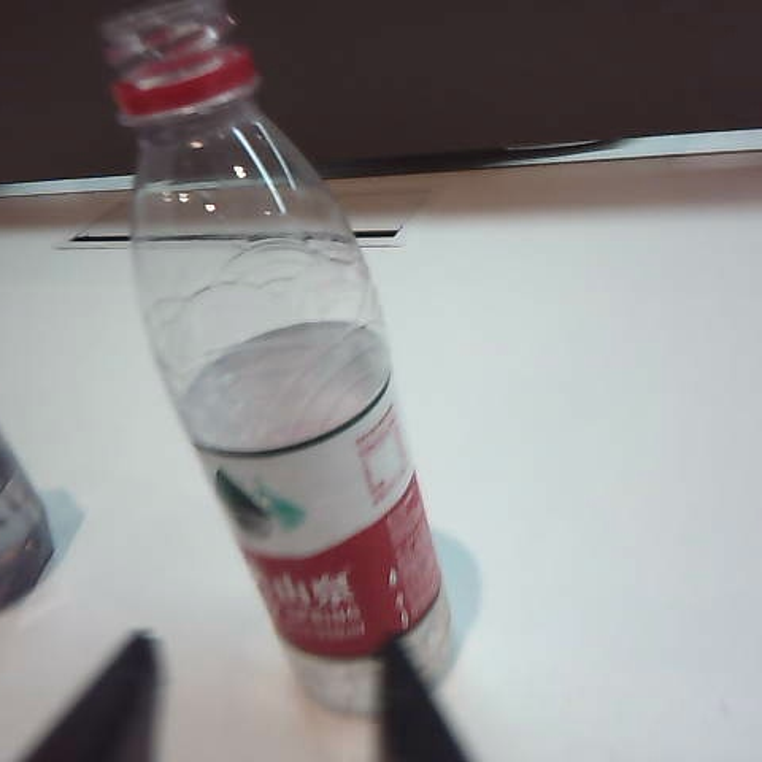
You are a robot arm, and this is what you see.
Q1. In OpenGL-style texture coordinates with v = 0 at the bottom of the image, which has the smaller v, the small red cap at pixel 232,70 or the bottle at pixel 257,297?
A1. the bottle

Q2. If the small red cap at pixel 232,70 were pushed sideways toward the image's nearest edge, would it go left or right?
A2. left

Q3. Suppose the left side of the image were blacked out. Would the small red cap at pixel 232,70 be hidden?
A3. yes

